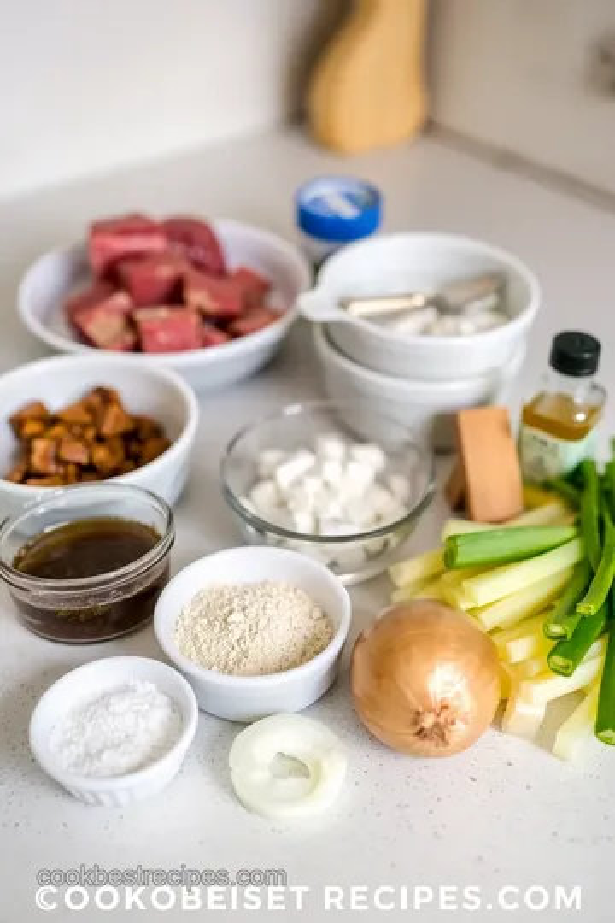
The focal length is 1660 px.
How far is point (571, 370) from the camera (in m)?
1.002
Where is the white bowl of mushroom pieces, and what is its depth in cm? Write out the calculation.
Location: (427, 323)
Edge pixels: (299, 299), (537, 311)
Size in pixels = sqrt((537 - 299)**2 + (311 - 299)**2) = 238 px
Actual size ~ 15.9 cm
Distance from the camera = focal length * actual size / size in pixels = 1660 * 15.9 / 238 = 110.9 cm
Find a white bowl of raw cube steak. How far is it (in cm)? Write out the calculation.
Location: (169, 296)
Edge pixels: (19, 293), (296, 296)
Size in pixels = sqrt((296 - 19)**2 + (296 - 293)**2) = 277 px
Actual size ~ 19.7 cm
Distance from the camera = focal length * actual size / size in pixels = 1660 * 19.7 / 277 = 118.1 cm
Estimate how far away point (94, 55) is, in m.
1.393
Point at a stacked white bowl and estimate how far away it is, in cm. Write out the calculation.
Location: (419, 356)
Edge pixels: (303, 313), (525, 342)
Size in pixels = sqrt((525 - 303)**2 + (342 - 313)**2) = 224 px
Actual size ~ 14.7 cm
Distance from the camera = focal length * actual size / size in pixels = 1660 * 14.7 / 224 = 108.9 cm
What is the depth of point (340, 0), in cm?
150.1
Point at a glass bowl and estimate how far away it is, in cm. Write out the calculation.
Location: (303, 435)
Edge pixels: (226, 450), (422, 511)
Size in pixels = sqrt((422 - 226)**2 + (511 - 450)**2) = 205 px
Actual size ~ 13.1 cm
Distance from the camera = focal length * actual size / size in pixels = 1660 * 13.1 / 205 = 106.1 cm
